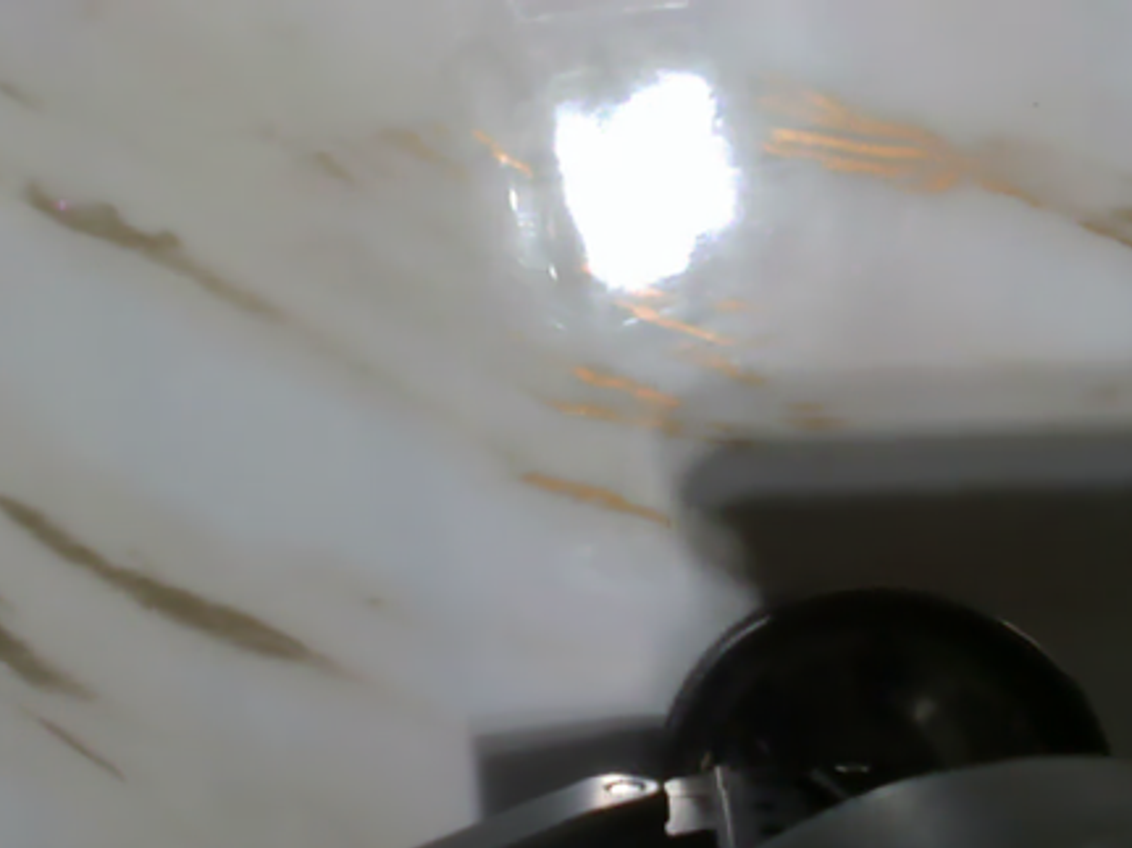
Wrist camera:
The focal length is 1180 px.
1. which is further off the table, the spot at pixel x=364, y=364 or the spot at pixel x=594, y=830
It's the spot at pixel x=594, y=830.
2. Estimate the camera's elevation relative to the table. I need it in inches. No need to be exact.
The camera is at 8 inches.
